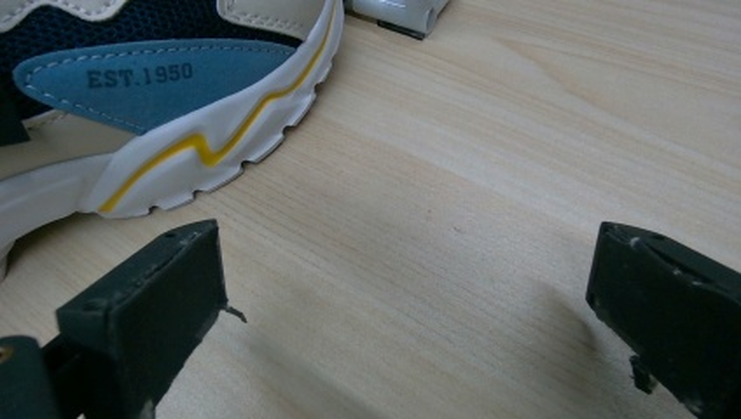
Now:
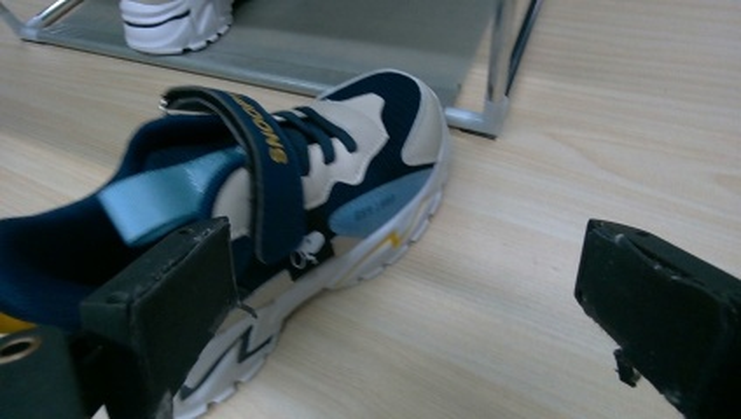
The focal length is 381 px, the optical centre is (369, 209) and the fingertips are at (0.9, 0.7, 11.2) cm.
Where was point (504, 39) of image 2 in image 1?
out of view
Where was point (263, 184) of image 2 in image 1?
out of view
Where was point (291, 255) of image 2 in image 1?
out of view
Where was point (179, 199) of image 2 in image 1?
out of view
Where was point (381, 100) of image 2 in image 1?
out of view
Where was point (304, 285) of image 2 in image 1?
[7, 195]
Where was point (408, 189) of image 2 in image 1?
[226, 64]
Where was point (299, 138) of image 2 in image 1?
out of view
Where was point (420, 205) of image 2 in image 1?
[261, 102]
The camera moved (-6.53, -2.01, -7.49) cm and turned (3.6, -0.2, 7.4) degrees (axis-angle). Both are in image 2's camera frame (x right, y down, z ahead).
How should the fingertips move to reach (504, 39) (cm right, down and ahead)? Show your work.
In image 1: out of view, so can't triangulate
Depth ≈ 18.7 cm
Right of the camera = (x − centre x) × depth ÷ focal length = (504 − 369) × 18.7 ÷ 381 = 6.6 cm
Down from the camera = (y − centre y) × depth ÷ focal length = (39 − 209) × 18.7 ÷ 381 = -8.3 cm
Offset = (right, down, depth) − fingertips = (6.6, -8.3, 18.7) − (0.9, 0.7, 11.2) = (5.7, -9.0, 7.5) cm
If I closed now, would that point be between the fingertips? no
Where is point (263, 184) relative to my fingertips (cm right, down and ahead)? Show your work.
In image 1: out of view, so can't triangulate
Depth ≈ 13.0 cm
Right of the camera = (x − centre x) × depth ÷ focal length = (263 − 369) × 13.0 ÷ 381 = -3.6 cm
Down from the camera = (y − centre y) × depth ÷ focal length = (184 − 209) × 13.0 ÷ 381 = -0.9 cm
Offset = (right, down, depth) − fingertips = (-3.6, -0.9, 13.0) − (0.9, 0.7, 11.2) = (-4.5, -1.6, 1.8) cm
If I closed now, would that point be between the fingertips? no
